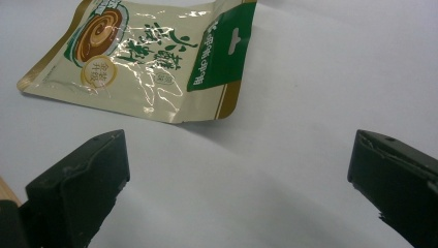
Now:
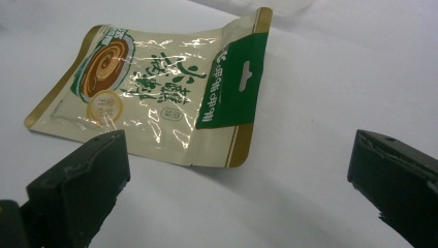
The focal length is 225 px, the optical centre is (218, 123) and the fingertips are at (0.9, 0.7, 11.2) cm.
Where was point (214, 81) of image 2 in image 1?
[205, 49]
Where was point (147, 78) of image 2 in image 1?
[140, 45]
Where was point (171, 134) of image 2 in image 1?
[164, 96]
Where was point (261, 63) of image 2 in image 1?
[249, 29]
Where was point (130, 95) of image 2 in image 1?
[124, 61]
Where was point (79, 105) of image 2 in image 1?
[72, 70]
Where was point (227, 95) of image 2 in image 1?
[217, 59]
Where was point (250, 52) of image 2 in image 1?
[239, 20]
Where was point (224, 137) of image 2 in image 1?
[214, 95]
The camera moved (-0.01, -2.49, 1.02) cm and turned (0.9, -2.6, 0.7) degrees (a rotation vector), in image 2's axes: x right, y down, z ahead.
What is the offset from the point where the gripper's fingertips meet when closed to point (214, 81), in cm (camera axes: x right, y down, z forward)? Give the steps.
Same point in image 1: (205, 49)
Lens distortion: small
With the camera's turn undone = (205, 49) rotated by (-0.9, 2.6, -0.7) degrees = (214, 53)
Parallax in y = 53 - 81 = -28 px
Pixels from centre = 53 - 123 = -70 px
Depth = (focal length * move down - pixels from centre * move ahead) / parallax = (225 * (-2.49) - (-70) * 1.02) / (-28) = (-560.25 - (-71.4)) / (-28) = -488.85 / (-28) = 17.5 cm
Right of the camera = (x - centre x) * depth / focal length = (214 - 218) * 17.5 / 225 = -0.3 cm
Down from the camera = (y - centre y) * depth / focal length = (81 - 123) * 17.5 / 225 = -3.3 cm
Offset = (right, down, depth) - fingertips = (-0.3, -3.3, 17.5) - (0.9, 0.7, 11.2) = (-1.2, -4.0, 6.3) cm
If I closed now, would that point be between the fingertips? no
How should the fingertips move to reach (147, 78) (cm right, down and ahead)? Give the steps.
Same point in image 1: (140, 45)
Lens distortion: small
With the camera's turn undone = (140, 45) rotated by (-0.9, 2.6, -0.7) degrees = (151, 51)
Parallax in y = 51 - 78 = -27 px
Pixels from centre = 51 - 123 = -72 px
Depth = (focal length * move down - pixels from centre * move ahead) / parallax = (225 * (-2.49) - (-72) * 1.02) / (-27) = (-560.25 - (-73.44)) / (-27) = -486.81 / (-27) = 18.0 cm
Right of the camera = (x - centre x) * depth / focal length = (147 - 218) * 18.0 / 225 = -5.7 cm
Down from the camera = (y - centre y) * depth / focal length = (78 - 123) * 18.0 / 225 = -3.6 cm
Offset = (right, down, depth) - fingertips = (-5.7, -3.6, 18.0) - (0.9, 0.7, 11.2) = (-6.6, -4.3, 6.8) cm
If I closed now, would that point be between the fingertips? no
